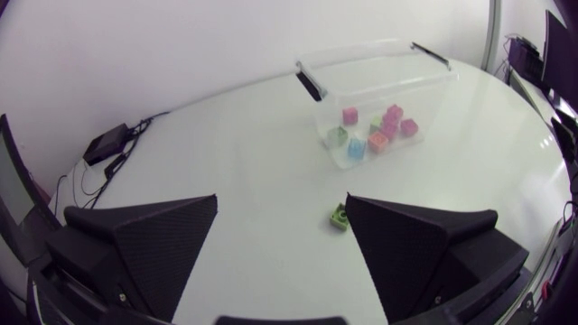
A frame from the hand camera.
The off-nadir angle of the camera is 41 degrees.
